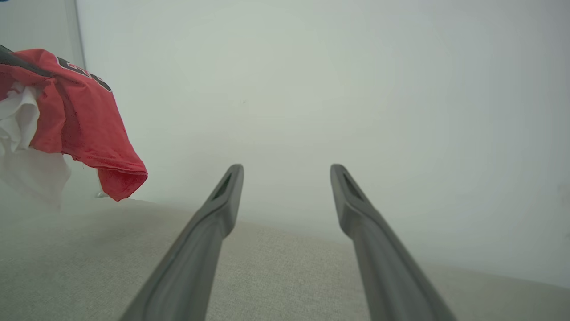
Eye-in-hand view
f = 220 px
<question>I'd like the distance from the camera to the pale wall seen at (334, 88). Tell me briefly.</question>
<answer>Measured from the camera, the pale wall seen at (334, 88) is 512 millimeters away.</answer>
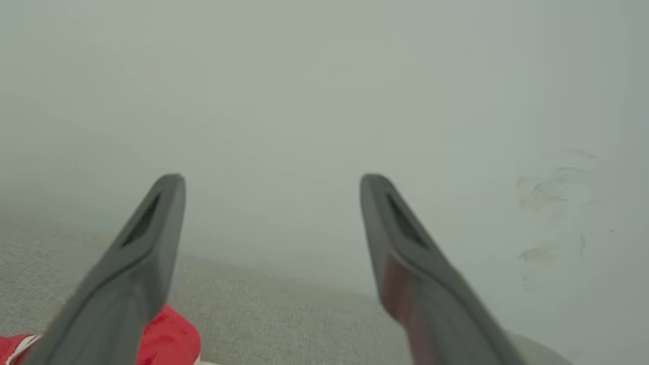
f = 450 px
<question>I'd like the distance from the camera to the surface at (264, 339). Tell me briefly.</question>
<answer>Measured from the camera, the surface at (264, 339) is 350 millimeters away.</answer>
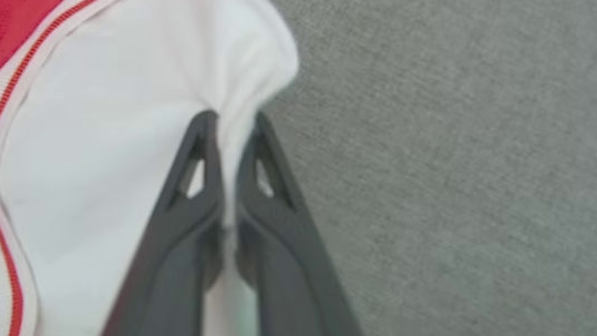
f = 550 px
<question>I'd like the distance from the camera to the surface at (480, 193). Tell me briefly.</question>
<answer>Measured from the camera, the surface at (480, 193) is 206 millimeters away.</answer>
